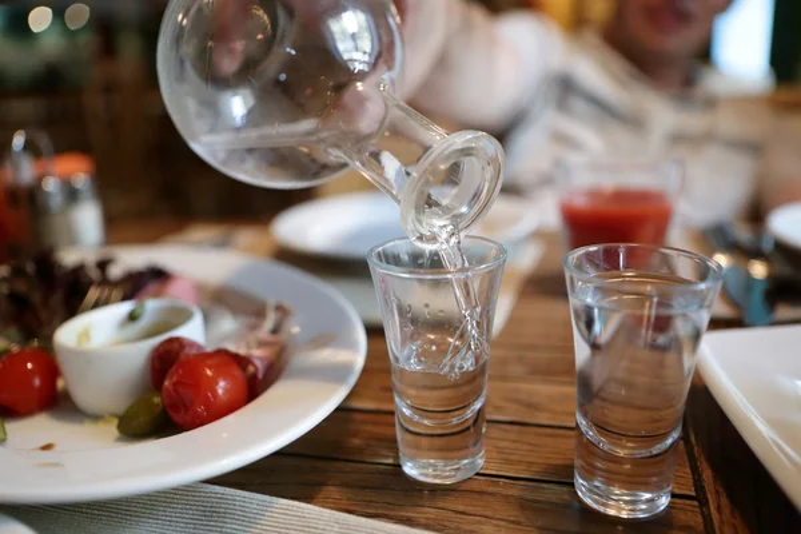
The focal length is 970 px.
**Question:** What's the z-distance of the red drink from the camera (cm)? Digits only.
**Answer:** 58.3

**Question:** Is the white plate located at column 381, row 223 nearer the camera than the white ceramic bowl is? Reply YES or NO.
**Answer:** NO.

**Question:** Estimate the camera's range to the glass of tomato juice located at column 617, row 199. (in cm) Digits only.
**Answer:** 60.6

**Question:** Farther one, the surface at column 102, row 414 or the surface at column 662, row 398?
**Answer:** surface at column 102, row 414

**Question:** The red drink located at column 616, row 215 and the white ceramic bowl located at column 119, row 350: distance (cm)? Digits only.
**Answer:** 30.0

